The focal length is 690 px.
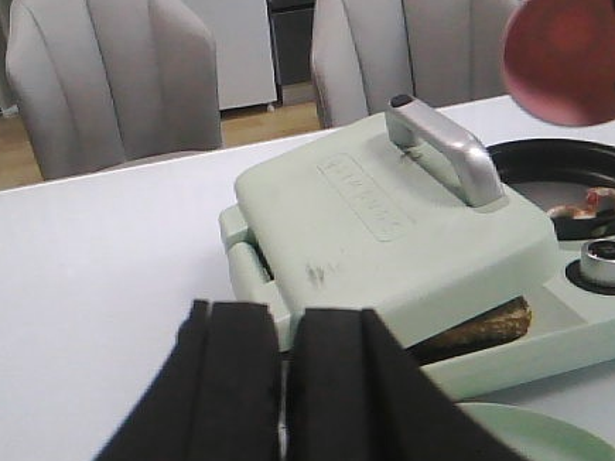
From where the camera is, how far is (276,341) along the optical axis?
0.11 metres

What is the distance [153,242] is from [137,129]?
3.631 feet

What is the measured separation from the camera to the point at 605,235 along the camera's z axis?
0.52 metres

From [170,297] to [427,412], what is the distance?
1.824ft

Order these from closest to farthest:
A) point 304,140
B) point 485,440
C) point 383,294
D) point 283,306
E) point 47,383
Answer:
point 485,440, point 383,294, point 283,306, point 47,383, point 304,140

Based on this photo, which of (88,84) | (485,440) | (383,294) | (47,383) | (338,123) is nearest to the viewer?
(485,440)

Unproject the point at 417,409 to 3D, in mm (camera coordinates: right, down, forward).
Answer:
(13, 21, 83)

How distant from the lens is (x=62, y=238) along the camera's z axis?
0.74 m

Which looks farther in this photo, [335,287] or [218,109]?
[218,109]

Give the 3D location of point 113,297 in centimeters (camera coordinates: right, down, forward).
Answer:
(-17.5, 6.0, 62.8)

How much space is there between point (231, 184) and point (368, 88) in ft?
2.23

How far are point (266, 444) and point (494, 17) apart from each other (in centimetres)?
143.5

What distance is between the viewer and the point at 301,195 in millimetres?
525

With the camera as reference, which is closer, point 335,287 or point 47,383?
point 335,287

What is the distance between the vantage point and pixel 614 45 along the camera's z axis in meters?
0.55

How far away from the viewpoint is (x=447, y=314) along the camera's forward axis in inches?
15.97

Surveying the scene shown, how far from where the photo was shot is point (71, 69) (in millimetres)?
1622

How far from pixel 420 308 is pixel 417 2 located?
1167 mm

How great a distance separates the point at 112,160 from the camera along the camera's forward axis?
1.75 meters

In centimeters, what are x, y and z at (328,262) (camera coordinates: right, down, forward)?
(1.3, 2.0, 44.3)

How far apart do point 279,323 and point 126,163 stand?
56.53 inches

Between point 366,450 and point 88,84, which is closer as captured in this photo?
point 366,450

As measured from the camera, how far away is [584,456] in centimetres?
40.6
